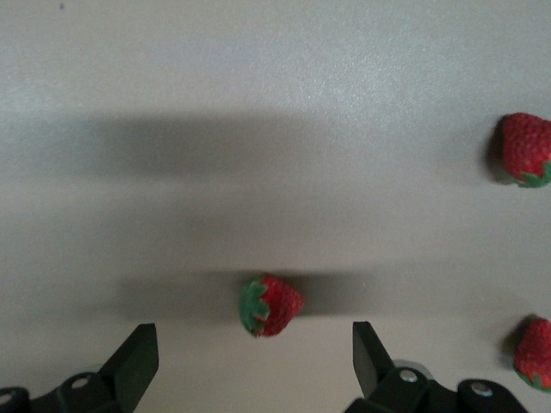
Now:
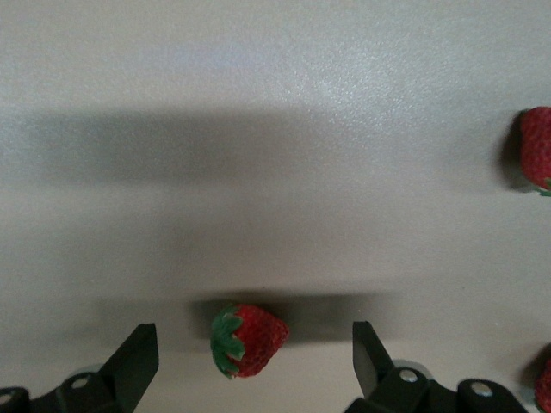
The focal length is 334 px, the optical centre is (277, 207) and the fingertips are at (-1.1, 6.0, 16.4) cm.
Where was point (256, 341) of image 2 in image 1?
[279, 305]
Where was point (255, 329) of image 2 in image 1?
[278, 295]
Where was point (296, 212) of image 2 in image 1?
[311, 199]
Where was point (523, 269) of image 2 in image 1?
[505, 251]
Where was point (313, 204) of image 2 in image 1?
[327, 192]
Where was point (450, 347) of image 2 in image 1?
[441, 318]
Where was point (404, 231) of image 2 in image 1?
[403, 216]
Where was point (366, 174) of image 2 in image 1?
[372, 167]
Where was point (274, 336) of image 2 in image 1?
[293, 303]
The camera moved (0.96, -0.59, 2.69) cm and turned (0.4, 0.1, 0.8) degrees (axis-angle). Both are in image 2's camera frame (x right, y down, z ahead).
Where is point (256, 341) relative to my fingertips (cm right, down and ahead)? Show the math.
In image 1: (279, 305)
Lens distortion: small
Corrected for the turn = (279, 305) rotated by (-0.4, -0.1, -0.8) degrees = (280, 308)
Disparity in y = 308 - 341 = -33 px
Pixels from centre = 308 - 207 = 101 px
Depth = (focal length · move down - pixels from centre · move ahead) / disparity = (334 · (-0.59) - 101 · 2.69) / (-33) = (-197.06 - 271.69) / (-33) = -468.75 / (-33) = 14.2 cm
Right of the camera = (x - centre x) · depth / focal length = (256 - 277) · 14.2 / 334 = -0.9 cm
Down from the camera = (y - centre y) · depth / focal length = (341 - 207) · 14.2 / 334 = 5.7 cm
Offset = (right, down, depth) - fingertips = (-0.9, 5.7, 14.2) - (-1.1, 6.0, 16.4) = (0.2, -0.3, -2.2) cm
Would the fingertips close on that exact spot? yes
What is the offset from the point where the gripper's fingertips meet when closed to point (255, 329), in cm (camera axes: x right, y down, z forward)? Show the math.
In image 1: (278, 295)
Lens distortion: small
Corrected for the turn = (278, 295) rotated by (-0.4, -0.1, -0.8) degrees = (279, 297)
Disparity in y = 297 - 329 = -32 px
Pixels from centre = 297 - 207 = 90 px
Depth = (focal length · move down - pixels from centre · move ahead) / disparity = (334 · (-0.59) - 90 · 2.69) / (-32) = (-197.06 - 242.1) / (-32) = -439.16 / (-32) = 13.7 cm
Right of the camera = (x - centre x) · depth / focal length = (255 - 277) · 13.7 / 334 = -0.9 cm
Down from the camera = (y - centre y) · depth / focal length = (329 - 207) · 13.7 / 334 = 5.0 cm
Offset = (right, down, depth) - fingertips = (-0.9, 5.0, 13.7) - (-1.1, 6.0, 16.4) = (0.2, -1.0, -2.7) cm
Would the fingertips close on that exact spot? maybe
